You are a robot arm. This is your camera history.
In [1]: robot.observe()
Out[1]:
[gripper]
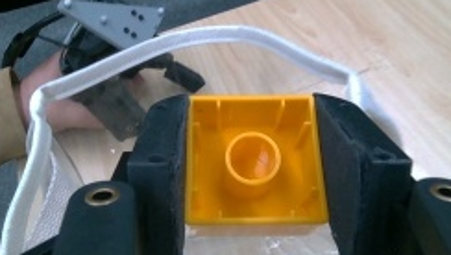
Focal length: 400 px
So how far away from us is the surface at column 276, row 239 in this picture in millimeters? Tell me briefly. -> It's roughly 340mm from the lens.
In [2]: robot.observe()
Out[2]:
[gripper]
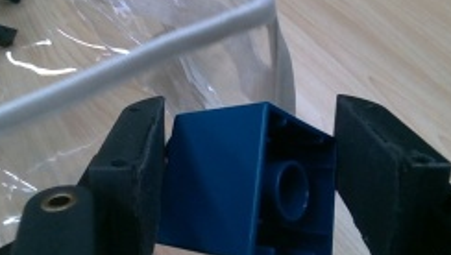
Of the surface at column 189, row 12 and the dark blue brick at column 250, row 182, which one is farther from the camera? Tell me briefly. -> The surface at column 189, row 12, by depth.
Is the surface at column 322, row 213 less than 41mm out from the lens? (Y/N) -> N.
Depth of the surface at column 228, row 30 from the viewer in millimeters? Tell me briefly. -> About 130mm from the camera.
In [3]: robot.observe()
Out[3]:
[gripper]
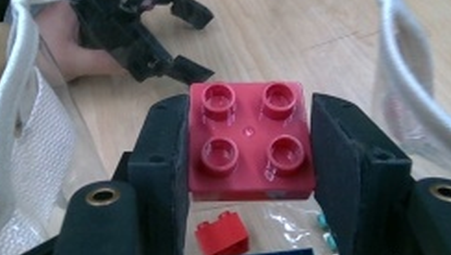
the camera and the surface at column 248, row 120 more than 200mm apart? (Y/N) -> N.
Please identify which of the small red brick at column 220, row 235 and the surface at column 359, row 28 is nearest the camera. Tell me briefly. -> The small red brick at column 220, row 235.
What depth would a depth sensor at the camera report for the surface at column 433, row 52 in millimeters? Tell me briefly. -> The surface at column 433, row 52 sits about 380mm away.
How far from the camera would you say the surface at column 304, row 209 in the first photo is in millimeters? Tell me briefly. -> It's 97mm away.
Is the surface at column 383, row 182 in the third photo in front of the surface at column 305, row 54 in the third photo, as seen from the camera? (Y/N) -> Y.
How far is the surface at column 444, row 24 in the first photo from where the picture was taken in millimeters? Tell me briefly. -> The camera is 458mm from the surface at column 444, row 24 in the first photo.
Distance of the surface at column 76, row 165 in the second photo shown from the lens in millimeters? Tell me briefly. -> The depth is 334mm.
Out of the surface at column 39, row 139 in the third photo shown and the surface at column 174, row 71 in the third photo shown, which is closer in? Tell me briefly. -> The surface at column 39, row 139 in the third photo shown is the nearer one.
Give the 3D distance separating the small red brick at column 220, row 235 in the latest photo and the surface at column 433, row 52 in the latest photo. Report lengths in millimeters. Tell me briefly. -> About 269mm, straight-line.
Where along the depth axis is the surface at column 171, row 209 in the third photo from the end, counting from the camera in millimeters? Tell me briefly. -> Its depth is about 75mm.
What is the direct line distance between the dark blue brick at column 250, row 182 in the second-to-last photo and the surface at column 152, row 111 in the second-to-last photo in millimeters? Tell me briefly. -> About 28mm apart.
